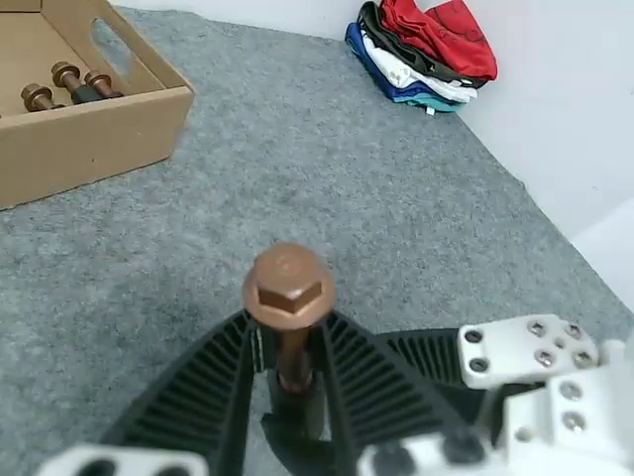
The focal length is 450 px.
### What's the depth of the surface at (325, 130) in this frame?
Approximately 19.5 in.

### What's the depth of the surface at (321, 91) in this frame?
Approximately 21.5 in.

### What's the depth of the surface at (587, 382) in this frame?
Approximately 4.4 in.

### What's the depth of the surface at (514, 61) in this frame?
Approximately 25.2 in.

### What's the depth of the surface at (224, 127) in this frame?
Approximately 16.2 in.

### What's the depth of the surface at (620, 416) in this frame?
Approximately 4.1 in.

